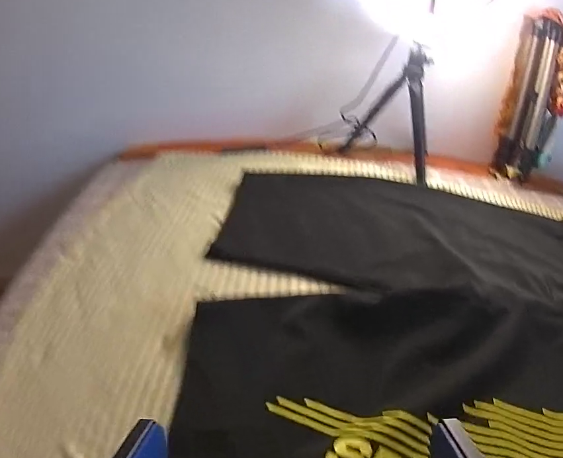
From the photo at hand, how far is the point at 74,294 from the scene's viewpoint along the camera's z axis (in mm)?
348

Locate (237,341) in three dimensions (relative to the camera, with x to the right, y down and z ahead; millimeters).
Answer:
(-34, 83, 295)

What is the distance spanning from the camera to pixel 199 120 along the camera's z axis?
2.193 feet

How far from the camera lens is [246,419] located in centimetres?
24.1

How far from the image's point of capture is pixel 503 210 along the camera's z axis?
503 mm

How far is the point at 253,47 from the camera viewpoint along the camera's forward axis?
23.61 inches

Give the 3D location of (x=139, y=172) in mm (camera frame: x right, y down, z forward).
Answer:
(-207, -89, 570)

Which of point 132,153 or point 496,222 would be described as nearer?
point 496,222

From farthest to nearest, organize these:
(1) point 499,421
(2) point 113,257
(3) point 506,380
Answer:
(2) point 113,257 → (3) point 506,380 → (1) point 499,421

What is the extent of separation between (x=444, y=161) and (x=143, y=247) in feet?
1.661

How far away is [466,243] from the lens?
418 mm

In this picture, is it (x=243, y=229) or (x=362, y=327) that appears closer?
(x=362, y=327)

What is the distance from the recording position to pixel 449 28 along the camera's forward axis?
1.640 feet

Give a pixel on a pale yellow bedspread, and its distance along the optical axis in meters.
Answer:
[86,285], 0.359 meters

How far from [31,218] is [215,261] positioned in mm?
615

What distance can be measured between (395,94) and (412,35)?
100 millimetres

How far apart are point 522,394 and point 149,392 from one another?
282 millimetres

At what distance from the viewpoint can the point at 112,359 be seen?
28.4 cm
